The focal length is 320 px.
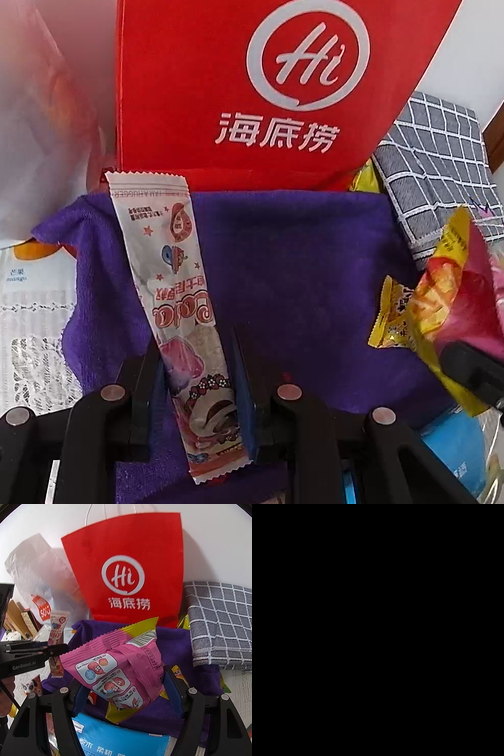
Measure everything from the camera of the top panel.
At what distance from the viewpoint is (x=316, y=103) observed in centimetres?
19.8

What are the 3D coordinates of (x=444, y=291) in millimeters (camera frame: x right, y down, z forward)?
(97, 19, 135)

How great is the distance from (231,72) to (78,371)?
0.195 metres

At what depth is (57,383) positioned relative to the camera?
0.157m

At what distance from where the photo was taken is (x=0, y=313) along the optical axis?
164mm

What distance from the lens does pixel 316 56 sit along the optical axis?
0.535 ft

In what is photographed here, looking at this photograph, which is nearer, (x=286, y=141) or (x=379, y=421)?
(x=379, y=421)

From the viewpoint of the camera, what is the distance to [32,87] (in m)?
0.123

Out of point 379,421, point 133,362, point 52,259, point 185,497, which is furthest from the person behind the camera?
point 52,259

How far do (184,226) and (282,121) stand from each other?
5.44 inches

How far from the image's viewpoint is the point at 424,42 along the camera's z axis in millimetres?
167

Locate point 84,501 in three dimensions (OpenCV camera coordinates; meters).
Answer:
(-0.029, 0.047, 0.038)

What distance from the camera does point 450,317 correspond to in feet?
0.410

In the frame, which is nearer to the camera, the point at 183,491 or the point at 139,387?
the point at 139,387

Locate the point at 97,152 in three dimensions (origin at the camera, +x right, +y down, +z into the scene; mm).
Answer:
(-124, -83, 225)

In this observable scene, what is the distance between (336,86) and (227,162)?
0.099 m

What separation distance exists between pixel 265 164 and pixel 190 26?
0.128 m

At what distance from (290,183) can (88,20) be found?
0.733ft

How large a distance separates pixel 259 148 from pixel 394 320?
0.181 meters

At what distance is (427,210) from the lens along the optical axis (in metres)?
0.281

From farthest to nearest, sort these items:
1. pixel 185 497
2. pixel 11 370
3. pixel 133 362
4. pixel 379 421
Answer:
pixel 11 370
pixel 185 497
pixel 133 362
pixel 379 421

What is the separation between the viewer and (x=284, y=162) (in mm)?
244

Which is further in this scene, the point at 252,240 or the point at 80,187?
the point at 252,240
